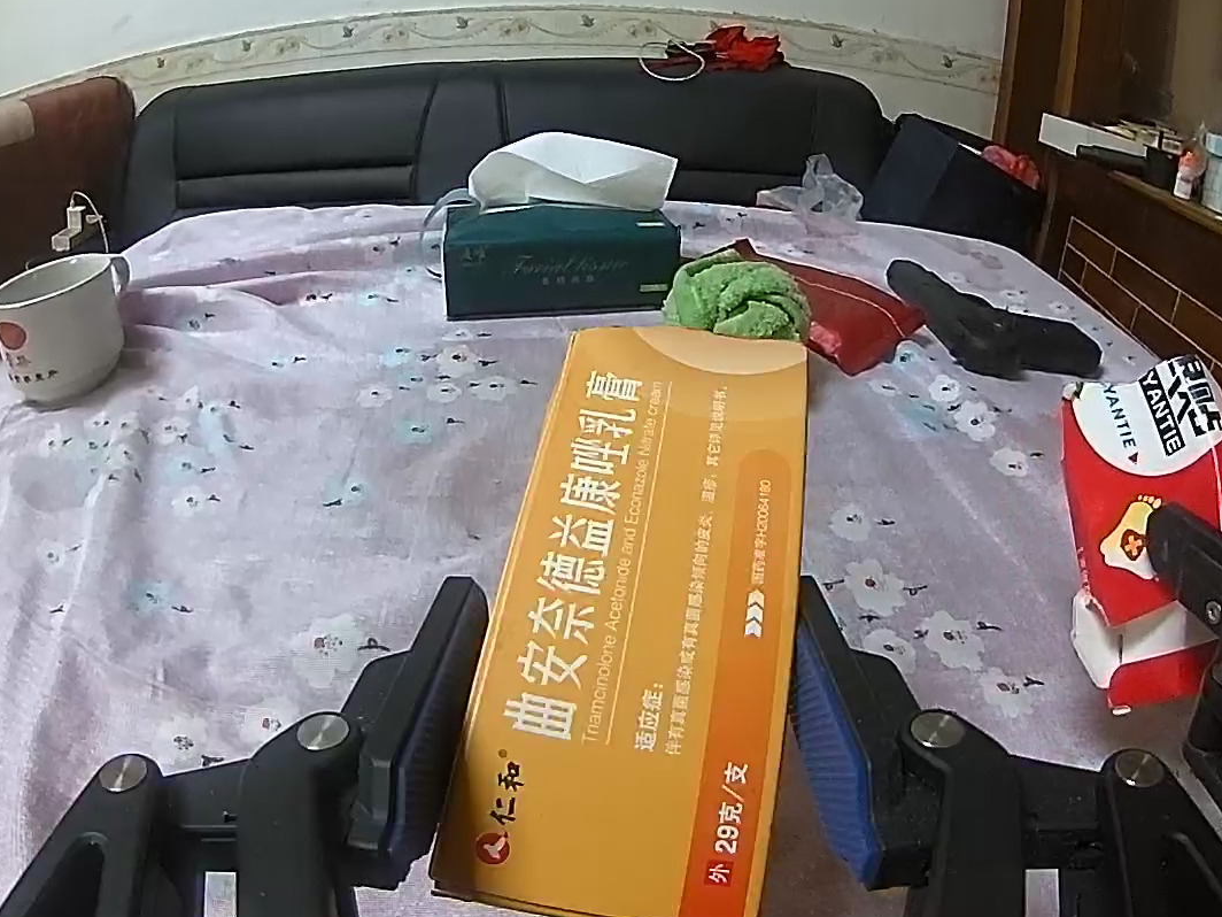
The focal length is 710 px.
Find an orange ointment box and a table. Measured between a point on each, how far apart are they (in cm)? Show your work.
Orange ointment box: at (636, 624), depth ≈ 10.1 cm
Table: at (62, 567), depth ≈ 20.2 cm
Offset across the image ≈ 22.2 cm
Depth offset = 20.2 - 10.1 = 10.1 cm
Straight-line distance = √(offset across the image² + depth offset²) = √(22.2² + 10.1²) = 24.4 cm
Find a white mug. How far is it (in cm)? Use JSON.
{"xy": [59, 325], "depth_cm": 28.4}
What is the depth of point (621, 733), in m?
0.091
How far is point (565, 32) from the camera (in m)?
1.473
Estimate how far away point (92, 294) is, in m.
0.301
